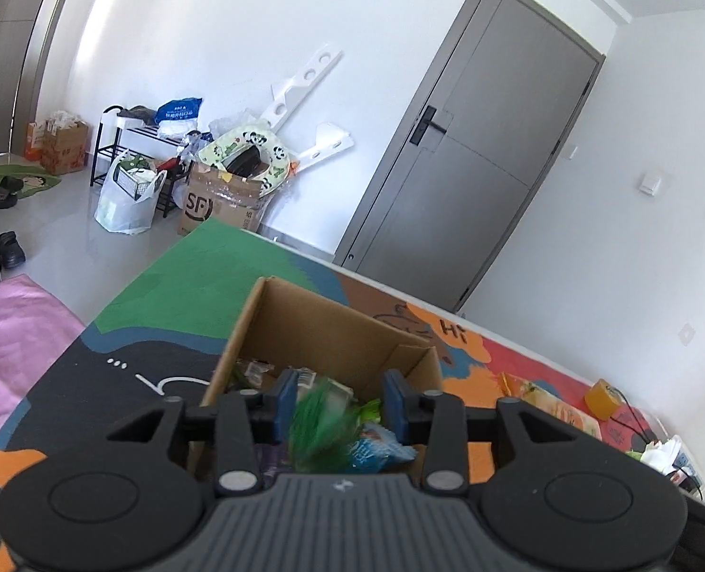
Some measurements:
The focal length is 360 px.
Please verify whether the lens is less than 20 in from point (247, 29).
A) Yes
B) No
B
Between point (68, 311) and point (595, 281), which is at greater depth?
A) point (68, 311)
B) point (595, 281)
B
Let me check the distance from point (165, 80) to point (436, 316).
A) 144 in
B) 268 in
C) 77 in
C
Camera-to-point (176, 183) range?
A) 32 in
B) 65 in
B
